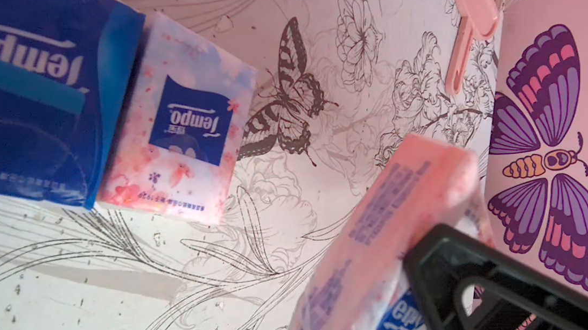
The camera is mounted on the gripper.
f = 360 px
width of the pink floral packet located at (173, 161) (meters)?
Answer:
0.047 m
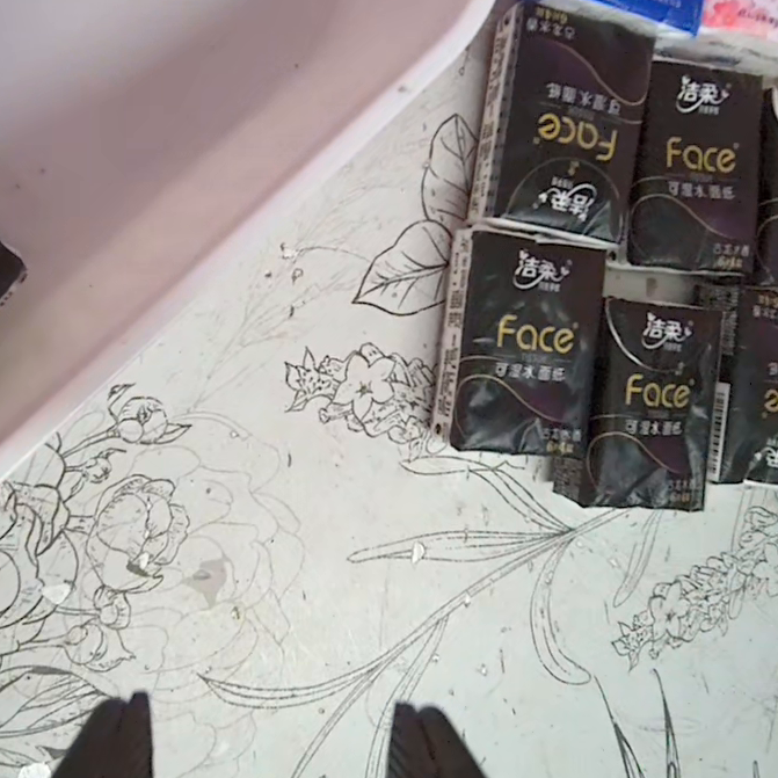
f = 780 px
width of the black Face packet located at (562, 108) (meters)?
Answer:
0.047 m
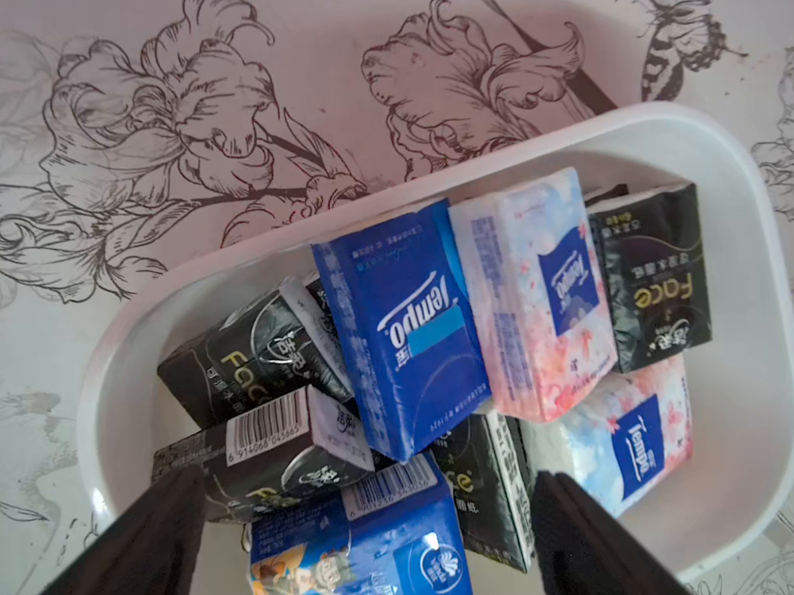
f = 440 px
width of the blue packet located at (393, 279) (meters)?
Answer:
0.047 m
